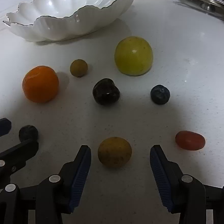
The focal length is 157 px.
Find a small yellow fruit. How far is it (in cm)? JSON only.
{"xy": [115, 151], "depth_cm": 11.8}
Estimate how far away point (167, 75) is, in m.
0.20
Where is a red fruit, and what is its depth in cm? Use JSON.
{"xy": [190, 140], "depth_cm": 12.8}
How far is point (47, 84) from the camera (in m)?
0.16
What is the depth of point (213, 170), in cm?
12.1
